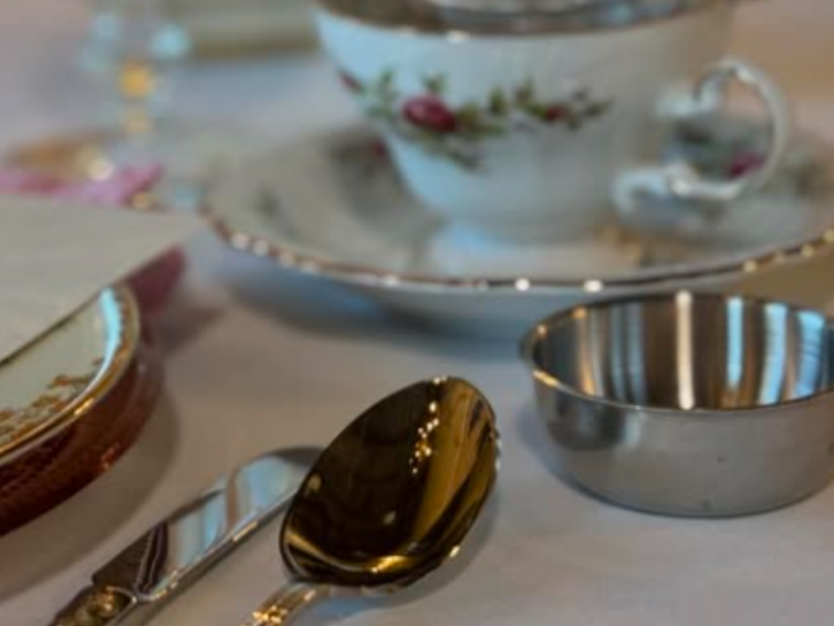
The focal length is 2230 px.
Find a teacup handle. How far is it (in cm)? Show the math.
Position in the image: (684, 171)
Edge pixels: (624, 211), (777, 87)
Span in pixels = √((777 - 624)² + (211 - 87)²) = 197 px
True span ≈ 4.4 cm
Depth = focal length · true span / span in pixels = 2230 · 4.4 / 197 = 49.8 cm
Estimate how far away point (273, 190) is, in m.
0.55
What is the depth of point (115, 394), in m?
0.42
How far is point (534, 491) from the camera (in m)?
0.43
